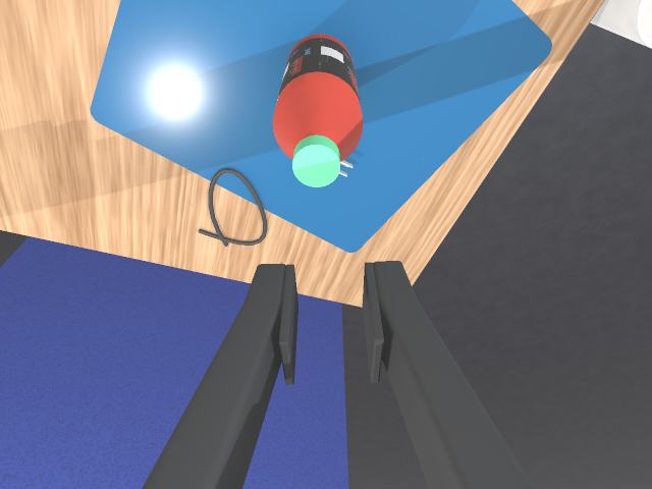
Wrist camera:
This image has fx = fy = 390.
- Could you estimate how much farther the point at (208, 306) is from the camera than the bottle at pixel (318, 109)? A rough figure will do.
- 60 centimeters
- Say whether the point at (116, 364) is located less than 50 centimeters from the camera that shot this.
- no
- Who is nearer to the camera, the point at (537, 34) or the point at (376, 226)?
- the point at (537, 34)
- Tell me the distance between the bottle at pixel (318, 109) and the point at (490, 58). A rough figure will do.
- 23 centimeters
- Camera distance of the point at (546, 380)? A rough figure will do.
- 227 centimeters
